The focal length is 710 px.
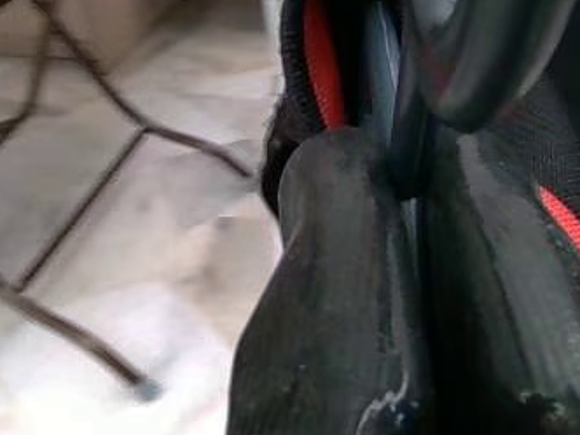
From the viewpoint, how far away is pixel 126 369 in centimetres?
92.4

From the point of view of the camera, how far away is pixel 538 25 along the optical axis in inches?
2.43

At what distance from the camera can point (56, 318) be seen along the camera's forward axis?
36.25 inches

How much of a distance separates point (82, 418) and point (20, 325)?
0.680 ft

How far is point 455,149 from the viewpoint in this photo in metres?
0.075

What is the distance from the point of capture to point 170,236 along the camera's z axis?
1.180 m

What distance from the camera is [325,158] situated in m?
0.080

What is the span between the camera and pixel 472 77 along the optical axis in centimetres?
6.4

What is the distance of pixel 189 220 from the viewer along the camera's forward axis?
120.6 centimetres

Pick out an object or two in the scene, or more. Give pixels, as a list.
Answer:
- red hanger (324,65)

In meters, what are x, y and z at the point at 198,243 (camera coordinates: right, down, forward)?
(-0.150, 0.042, 1.164)

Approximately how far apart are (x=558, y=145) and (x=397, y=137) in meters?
0.044

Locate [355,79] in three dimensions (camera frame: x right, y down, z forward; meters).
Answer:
(0.010, -0.021, 0.104)

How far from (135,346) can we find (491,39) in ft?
3.276

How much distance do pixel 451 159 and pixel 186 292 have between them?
1030 millimetres
